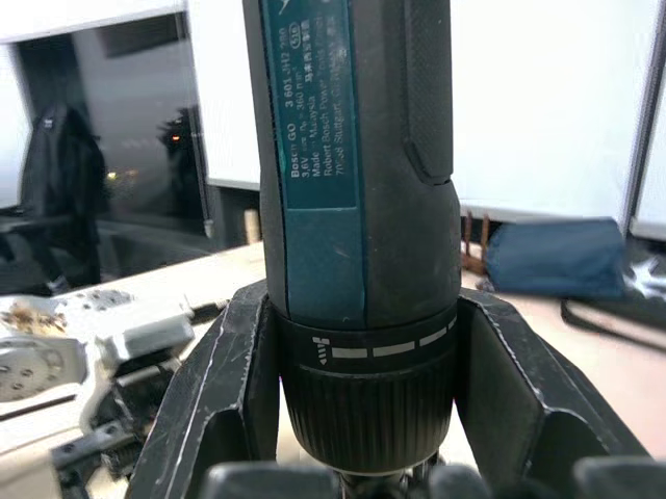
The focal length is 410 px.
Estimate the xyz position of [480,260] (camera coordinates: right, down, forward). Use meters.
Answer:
(0.237, 0.021, 0.663)

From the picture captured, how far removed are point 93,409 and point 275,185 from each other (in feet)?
0.826

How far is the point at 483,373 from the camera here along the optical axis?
7.3 cm

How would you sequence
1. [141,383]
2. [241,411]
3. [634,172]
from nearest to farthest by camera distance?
[241,411] < [141,383] < [634,172]

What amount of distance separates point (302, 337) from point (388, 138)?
1.45 inches

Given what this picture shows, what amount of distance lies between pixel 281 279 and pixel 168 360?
22.1 cm

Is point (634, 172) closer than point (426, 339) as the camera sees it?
No

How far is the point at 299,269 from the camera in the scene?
0.230ft

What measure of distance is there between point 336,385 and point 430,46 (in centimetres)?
5.9

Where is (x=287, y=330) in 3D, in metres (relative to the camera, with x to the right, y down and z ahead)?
(-0.009, 0.015, 0.074)

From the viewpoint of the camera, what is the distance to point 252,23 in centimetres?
6.6

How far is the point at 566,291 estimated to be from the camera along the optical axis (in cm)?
53.6

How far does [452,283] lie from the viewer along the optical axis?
0.074 meters

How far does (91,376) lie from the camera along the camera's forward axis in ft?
0.867

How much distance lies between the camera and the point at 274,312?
7.7 cm

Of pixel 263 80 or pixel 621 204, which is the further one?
pixel 621 204

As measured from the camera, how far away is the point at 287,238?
70 millimetres

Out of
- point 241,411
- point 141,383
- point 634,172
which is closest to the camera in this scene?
point 241,411

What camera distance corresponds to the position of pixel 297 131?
6.5 centimetres

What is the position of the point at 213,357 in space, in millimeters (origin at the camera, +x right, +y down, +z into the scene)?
(-19, 17, 64)

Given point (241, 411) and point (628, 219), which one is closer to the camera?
point (241, 411)

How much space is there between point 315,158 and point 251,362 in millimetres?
33

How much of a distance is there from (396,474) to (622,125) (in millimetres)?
882
